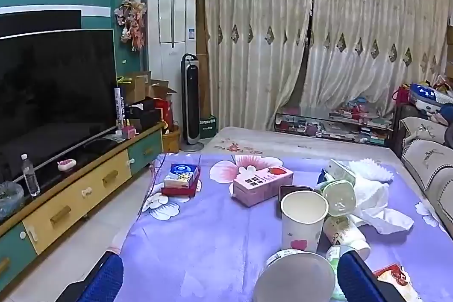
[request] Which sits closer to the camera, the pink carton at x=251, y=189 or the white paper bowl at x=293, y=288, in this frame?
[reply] white paper bowl
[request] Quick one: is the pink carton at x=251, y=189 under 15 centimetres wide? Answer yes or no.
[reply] yes
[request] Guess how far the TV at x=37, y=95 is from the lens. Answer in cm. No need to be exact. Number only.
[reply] 128
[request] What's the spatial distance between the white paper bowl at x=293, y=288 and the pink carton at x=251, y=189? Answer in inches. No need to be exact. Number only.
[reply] 9
